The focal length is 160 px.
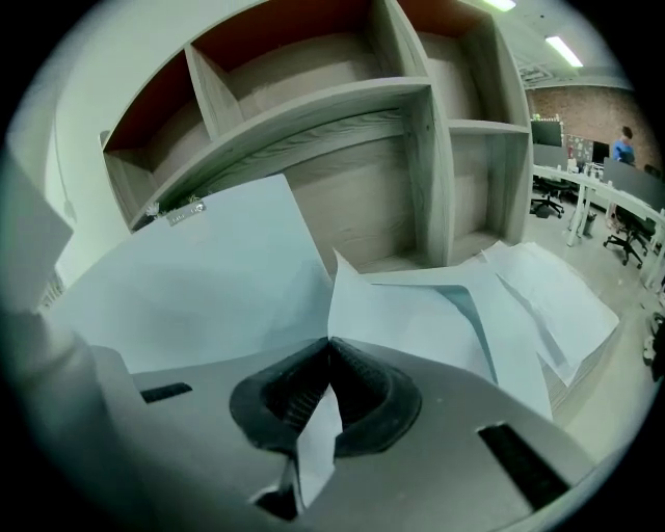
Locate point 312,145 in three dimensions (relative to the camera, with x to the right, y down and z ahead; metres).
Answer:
(-0.040, -0.225, 0.259)

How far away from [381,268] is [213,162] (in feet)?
1.35

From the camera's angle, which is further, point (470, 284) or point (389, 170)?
point (389, 170)

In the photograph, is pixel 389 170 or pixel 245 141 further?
pixel 389 170

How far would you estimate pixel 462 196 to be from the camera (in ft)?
1.05

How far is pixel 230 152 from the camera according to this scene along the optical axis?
0.627 ft

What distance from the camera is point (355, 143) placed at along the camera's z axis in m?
0.26

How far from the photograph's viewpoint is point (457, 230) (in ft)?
1.20

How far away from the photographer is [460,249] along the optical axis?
32.8cm

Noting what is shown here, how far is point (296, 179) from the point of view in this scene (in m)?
0.30

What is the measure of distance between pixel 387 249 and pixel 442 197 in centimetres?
19.4

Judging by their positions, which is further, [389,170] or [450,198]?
[389,170]

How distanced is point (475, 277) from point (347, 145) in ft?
1.06

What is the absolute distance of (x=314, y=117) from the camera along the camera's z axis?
19.2 centimetres

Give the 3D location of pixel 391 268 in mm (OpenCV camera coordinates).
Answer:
(142, 15, 369)

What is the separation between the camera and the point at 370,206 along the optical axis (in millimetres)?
337

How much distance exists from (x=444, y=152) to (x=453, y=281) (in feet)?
0.63
